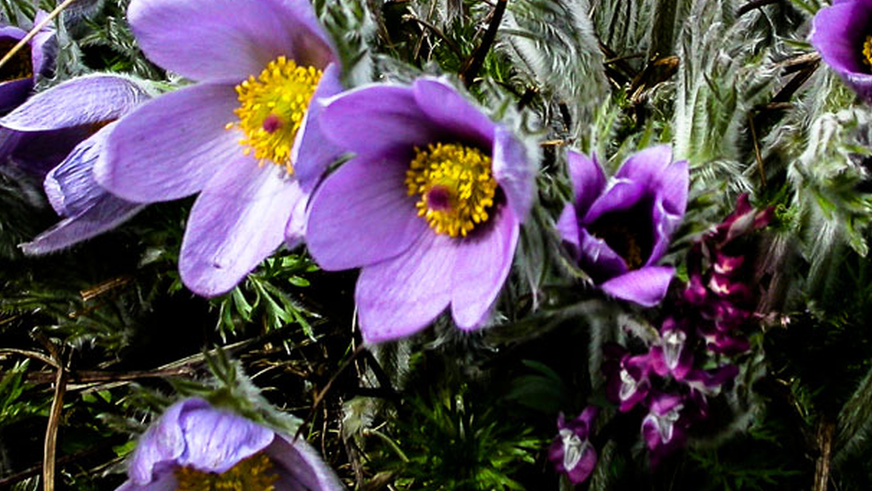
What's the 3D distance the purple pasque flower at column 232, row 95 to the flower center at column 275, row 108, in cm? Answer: about 1 cm
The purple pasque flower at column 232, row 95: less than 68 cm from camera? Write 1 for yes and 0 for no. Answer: 1
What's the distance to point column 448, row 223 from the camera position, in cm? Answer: about 34 cm
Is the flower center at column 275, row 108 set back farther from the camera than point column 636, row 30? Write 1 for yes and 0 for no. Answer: 0
